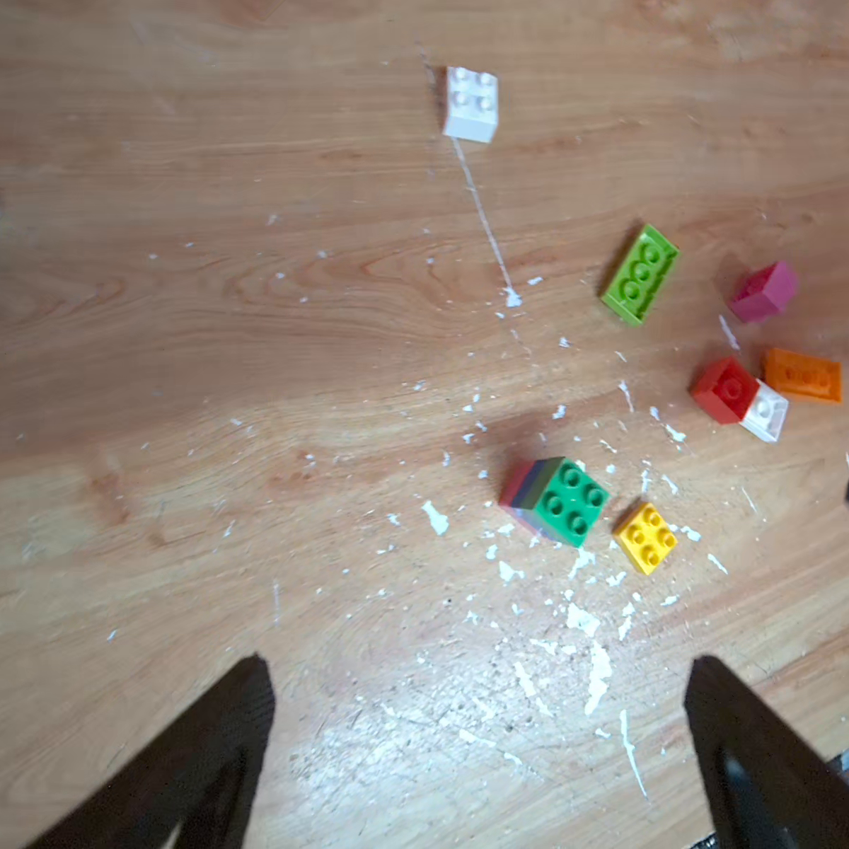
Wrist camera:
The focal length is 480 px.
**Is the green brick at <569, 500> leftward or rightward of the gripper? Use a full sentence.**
To reach the green brick at <569, 500>, the hand has to go right.

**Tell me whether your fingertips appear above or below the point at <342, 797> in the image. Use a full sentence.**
The fingertips appear above the point at <342, 797> in the image.

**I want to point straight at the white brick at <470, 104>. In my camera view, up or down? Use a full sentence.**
In this camera frame, the fingers aim at the white brick at <470, 104> once they move up.

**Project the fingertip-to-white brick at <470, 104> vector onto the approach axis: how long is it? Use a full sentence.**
Only counting the approach direction, the white brick at <470, 104> is forward of the fingertip plane by 0.286 meters.

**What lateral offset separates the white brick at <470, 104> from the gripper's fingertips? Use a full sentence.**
Lining my fingers up with the white brick at <470, 104> takes a sideways move of 0.004 meters left.

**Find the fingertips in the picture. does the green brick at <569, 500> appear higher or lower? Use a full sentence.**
In the picture, the green brick at <569, 500> appears higher than the fingertips.

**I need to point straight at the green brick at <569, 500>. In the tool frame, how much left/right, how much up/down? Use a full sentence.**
Aligning the claw with the green brick at <569, 500> in the gripper frame takes 0.047 meters right and 0.059 meters down.

